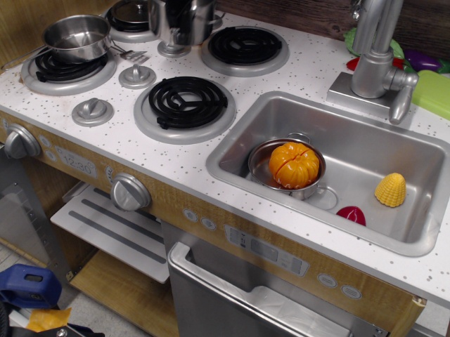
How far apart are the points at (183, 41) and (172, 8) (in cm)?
5.9
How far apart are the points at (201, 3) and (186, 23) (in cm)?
3.1
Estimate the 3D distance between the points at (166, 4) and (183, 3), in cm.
1.9
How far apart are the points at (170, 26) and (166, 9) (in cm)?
2.8
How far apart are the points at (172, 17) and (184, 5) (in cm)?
2.4
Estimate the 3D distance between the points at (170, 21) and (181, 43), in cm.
6.7
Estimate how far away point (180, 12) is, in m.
0.480
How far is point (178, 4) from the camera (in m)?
0.487
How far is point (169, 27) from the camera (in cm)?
46.9
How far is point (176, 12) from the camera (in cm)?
48.1
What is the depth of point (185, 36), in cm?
52.0
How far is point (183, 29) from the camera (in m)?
0.509
